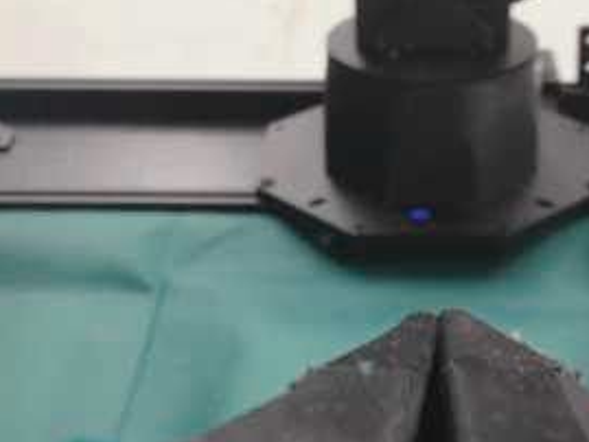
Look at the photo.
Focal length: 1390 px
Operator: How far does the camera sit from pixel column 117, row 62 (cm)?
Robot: 287.0 centimeters
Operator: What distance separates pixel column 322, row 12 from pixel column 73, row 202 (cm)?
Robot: 231.3 centimeters
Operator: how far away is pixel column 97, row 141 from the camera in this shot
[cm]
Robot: 94.5 centimeters
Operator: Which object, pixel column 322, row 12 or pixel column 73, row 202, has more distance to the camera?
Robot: pixel column 322, row 12
